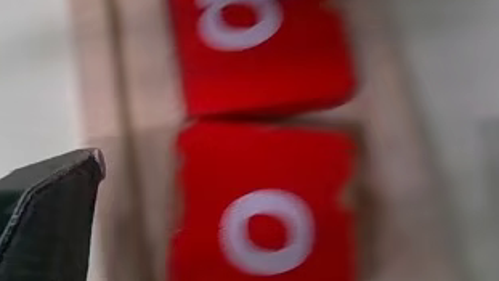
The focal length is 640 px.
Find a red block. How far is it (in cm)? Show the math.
Position in the image: (262, 243)
Edges: (181, 214), (354, 223)
Size in pixels = √((354 - 181)² + (223 - 214)²) = 173 px
Actual size ≈ 2.9 cm
Depth = focal length × actual size / size in pixels = 640 × 2.9 / 173 = 10.7 cm
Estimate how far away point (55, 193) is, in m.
0.08
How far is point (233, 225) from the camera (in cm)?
10.5
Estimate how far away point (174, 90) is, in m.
0.12
